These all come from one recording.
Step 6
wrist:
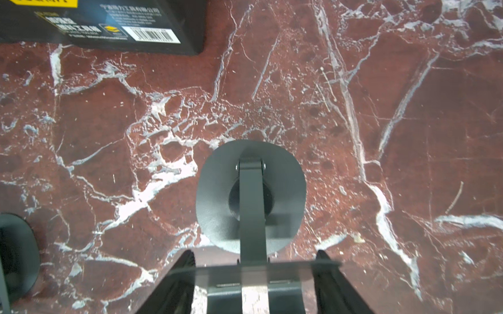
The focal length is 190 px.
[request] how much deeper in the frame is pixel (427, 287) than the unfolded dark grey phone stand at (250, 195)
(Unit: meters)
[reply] Around 0.068 metres deeper.
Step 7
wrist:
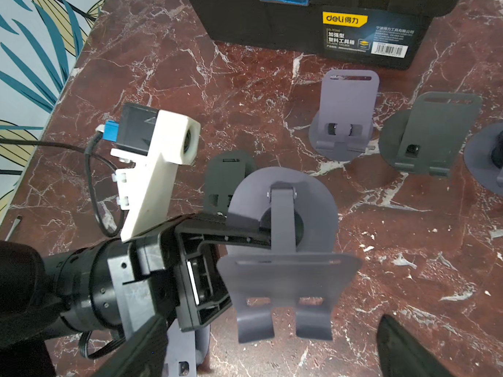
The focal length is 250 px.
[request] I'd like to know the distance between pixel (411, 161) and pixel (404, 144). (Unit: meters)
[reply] roughly 0.023 metres
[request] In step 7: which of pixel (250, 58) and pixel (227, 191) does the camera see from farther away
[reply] Pixel (250, 58) is the more distant one.
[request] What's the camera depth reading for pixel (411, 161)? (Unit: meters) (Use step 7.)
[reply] Its depth is about 0.270 metres.
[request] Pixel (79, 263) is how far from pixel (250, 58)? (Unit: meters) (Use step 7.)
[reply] About 0.365 metres, straight-line.
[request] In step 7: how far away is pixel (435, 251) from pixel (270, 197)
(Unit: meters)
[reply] Just about 0.232 metres.
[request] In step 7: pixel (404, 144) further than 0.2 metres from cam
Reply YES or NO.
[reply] YES
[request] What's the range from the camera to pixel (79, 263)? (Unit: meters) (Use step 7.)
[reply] 0.179 metres or so.
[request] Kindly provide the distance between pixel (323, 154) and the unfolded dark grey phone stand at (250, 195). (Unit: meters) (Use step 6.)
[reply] Roughly 0.107 metres.
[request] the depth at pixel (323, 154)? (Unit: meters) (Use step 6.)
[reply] Estimated at 0.197 metres.
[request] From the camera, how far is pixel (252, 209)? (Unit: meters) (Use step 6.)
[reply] I'd say 0.121 metres.
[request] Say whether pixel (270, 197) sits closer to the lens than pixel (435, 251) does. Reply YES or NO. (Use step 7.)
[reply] YES
